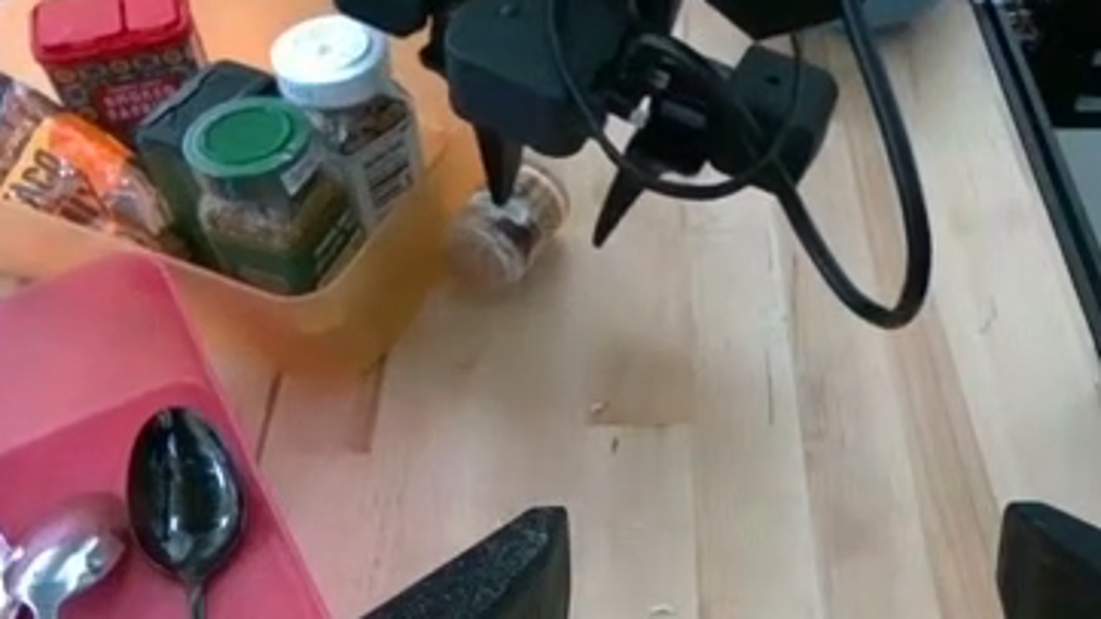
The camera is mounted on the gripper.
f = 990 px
Q: Could you tell me the width of the spice jar @ <276, 205>? Use a full sentence.
A: Edge to edge, the spice jar @ <276, 205> spans 5.4 cm.
Q: Compute the norm of the vector from the orange bin @ <321, 330> to the spice jar @ <276, 205>. Use a full sentence.
A: A straight line from the orange bin @ <321, 330> to the spice jar @ <276, 205> would be 5.3 cm long.
Q: How far from the camera would you say the spice jar @ <276, 205> is? Use a full sentence.
A: The distance from the camera to the spice jar @ <276, 205> is 36.4 cm.
